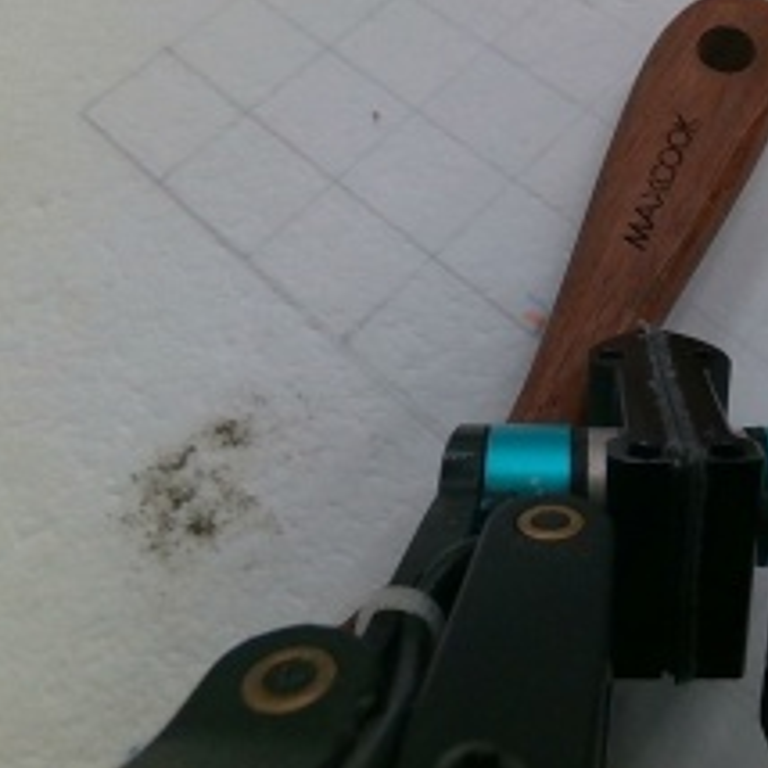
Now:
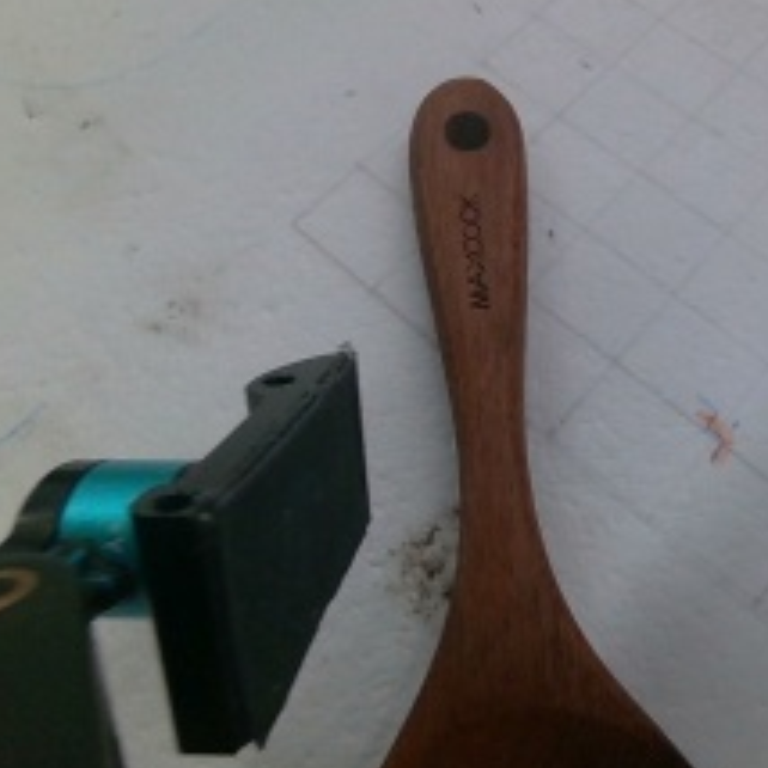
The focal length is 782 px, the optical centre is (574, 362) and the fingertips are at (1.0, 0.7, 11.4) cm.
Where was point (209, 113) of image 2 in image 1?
out of view
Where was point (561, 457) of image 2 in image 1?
[353, 366]
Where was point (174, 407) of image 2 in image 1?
out of view
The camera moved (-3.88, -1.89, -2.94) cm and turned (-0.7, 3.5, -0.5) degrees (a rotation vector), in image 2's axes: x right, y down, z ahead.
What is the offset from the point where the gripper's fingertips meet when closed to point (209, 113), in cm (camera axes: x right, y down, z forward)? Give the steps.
Same point in image 1: out of view, so can't triangulate
Depth ≈ 17.5 cm
Right of the camera = (x - centre x) * depth / focal length = (209 - 574) * 17.5 / 782 = -8.2 cm
Down from the camera = (y - centre y) * depth / focal length = (113 - 362) * 17.5 / 782 = -5.6 cm
From the fingertips = (right, down, depth) - fingertips = (-8.2, -5.6, 17.5) - (1.0, 0.7, 11.4) = (-9.2, -6.3, 6.1) cm
Between the fingers? no
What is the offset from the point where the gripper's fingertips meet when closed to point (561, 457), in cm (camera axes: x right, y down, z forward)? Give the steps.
Same point in image 1: (353, 366)
Lens distortion: small
With the camera's turn undone = (353, 366) rotated by (0.7, -3.5, 0.5) degrees = (300, 354)
Shift in x = 300 - 561 = -261 px
Pixels from centre = 300 - 574 = -274 px
Depth = (focal length * move right - pixels from centre * move ahead) / shift = (782 * (-3.88) - (-274) * (-2.94)) / (-261) = (-3034.16 - 805.56) / (-261) = -3839.72 / (-261) = 14.7 cm
Right of the camera = (x - centre x) * depth / focal length = (561 - 574) * 14.7 / 782 = -0.2 cm
Down from the camera = (y - centre y) * depth / focal length = (457 - 362) * 14.7 / 782 = 1.8 cm
From the fingertips = (right, down, depth) - fingertips = (-0.2, 1.8, 14.7) - (1.0, 0.7, 11.4) = (-1.2, 1.1, 3.3) cm
Between the fingers? no
